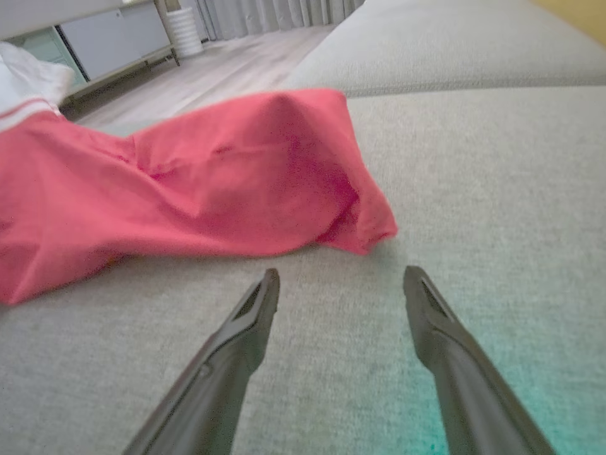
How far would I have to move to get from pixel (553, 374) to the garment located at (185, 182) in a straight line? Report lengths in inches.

Approximately 6.9 in

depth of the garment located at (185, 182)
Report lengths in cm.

Approximately 16.7 cm

